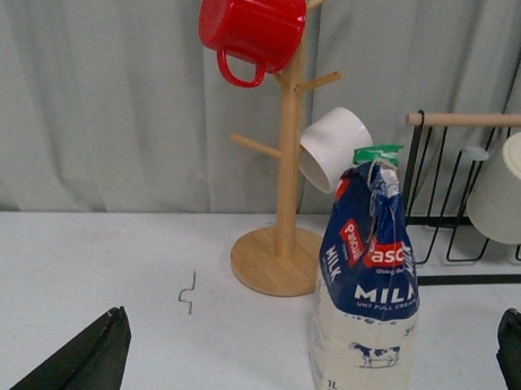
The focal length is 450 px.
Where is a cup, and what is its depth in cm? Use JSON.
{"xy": [253, 17], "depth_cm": 35.9}
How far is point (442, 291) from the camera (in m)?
0.507
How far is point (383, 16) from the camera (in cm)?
46.9
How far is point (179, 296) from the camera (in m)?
0.492
